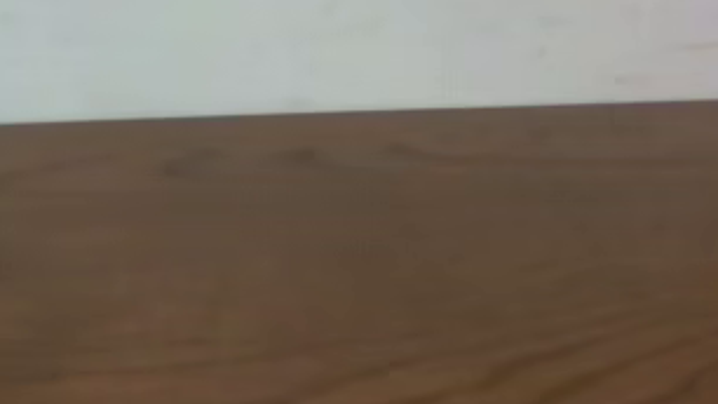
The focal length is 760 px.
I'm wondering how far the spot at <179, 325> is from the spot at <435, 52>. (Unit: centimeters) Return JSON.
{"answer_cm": 34.2}
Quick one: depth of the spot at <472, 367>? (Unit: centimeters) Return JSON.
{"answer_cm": 36.2}
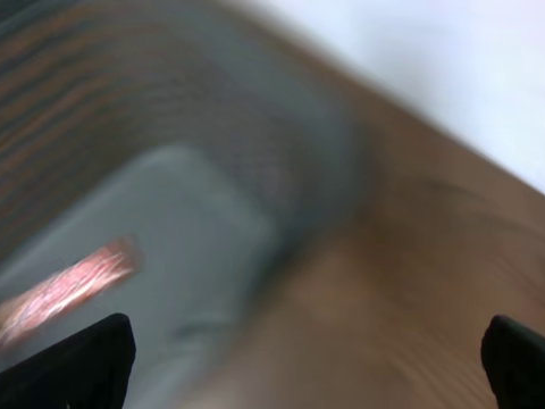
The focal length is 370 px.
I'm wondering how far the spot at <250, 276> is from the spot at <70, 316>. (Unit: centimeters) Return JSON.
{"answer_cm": 20.2}
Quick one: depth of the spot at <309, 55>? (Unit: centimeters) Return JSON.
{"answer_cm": 60.9}
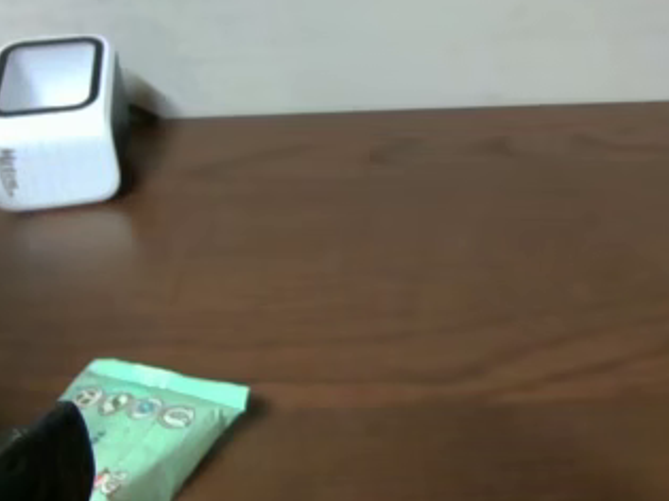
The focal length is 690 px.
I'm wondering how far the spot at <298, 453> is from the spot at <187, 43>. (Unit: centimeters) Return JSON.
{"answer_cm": 40.1}
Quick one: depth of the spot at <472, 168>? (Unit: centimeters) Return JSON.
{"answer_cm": 50.0}
